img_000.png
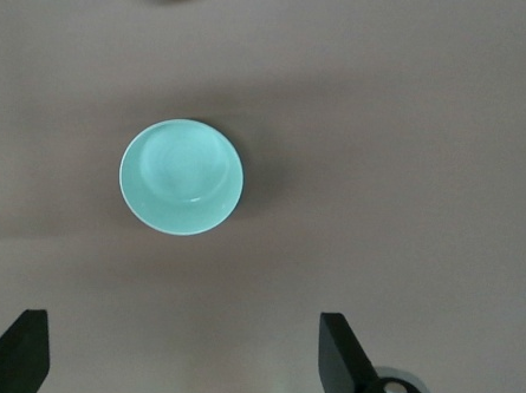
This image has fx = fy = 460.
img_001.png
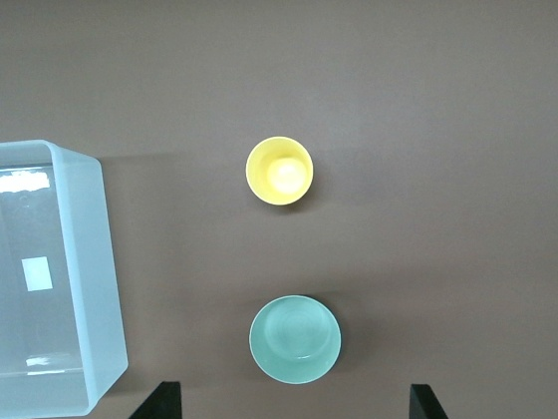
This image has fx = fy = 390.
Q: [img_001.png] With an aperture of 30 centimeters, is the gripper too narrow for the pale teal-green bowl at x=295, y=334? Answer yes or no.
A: no
